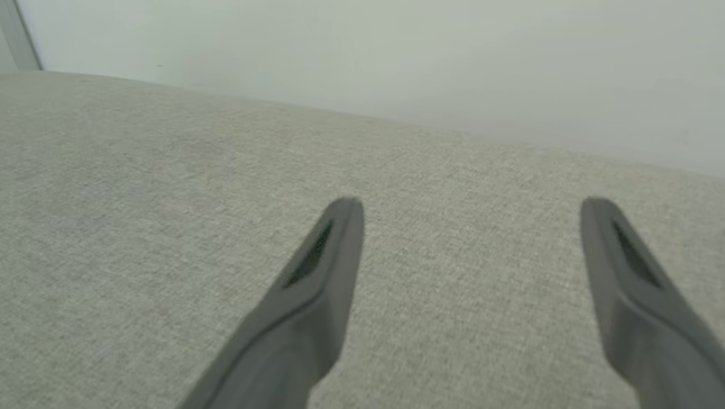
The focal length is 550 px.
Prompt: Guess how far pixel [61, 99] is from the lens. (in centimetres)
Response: It's 44.0 centimetres away.

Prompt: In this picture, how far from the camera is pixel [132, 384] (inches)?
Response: 6.6 inches from the camera.

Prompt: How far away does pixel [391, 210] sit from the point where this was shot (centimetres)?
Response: Its depth is about 23.7 centimetres.

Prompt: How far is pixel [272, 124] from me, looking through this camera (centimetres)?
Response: 35.6 centimetres or so.

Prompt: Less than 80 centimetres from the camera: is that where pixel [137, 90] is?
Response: Yep

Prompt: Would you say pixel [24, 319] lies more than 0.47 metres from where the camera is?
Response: Nope

